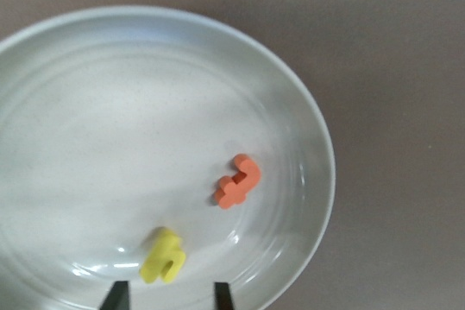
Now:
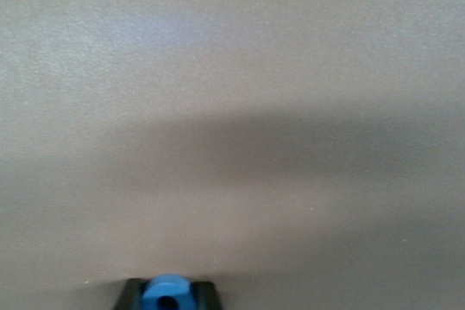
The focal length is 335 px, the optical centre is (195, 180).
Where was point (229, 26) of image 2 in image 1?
out of view
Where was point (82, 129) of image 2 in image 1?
out of view
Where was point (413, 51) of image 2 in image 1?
out of view
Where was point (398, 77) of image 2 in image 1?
out of view
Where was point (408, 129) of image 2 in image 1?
out of view
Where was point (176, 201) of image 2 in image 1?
out of view
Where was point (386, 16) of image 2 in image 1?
out of view
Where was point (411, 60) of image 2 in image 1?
out of view
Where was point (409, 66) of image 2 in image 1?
out of view
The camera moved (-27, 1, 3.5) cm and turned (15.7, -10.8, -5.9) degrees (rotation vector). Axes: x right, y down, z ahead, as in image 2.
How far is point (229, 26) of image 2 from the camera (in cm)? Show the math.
Same point in image 1: out of view, so can't triangulate
Estimated depth ~ 12.8 cm
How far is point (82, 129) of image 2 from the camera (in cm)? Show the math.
Same point in image 1: out of view, so can't triangulate
Estimated depth ~ 13.9 cm
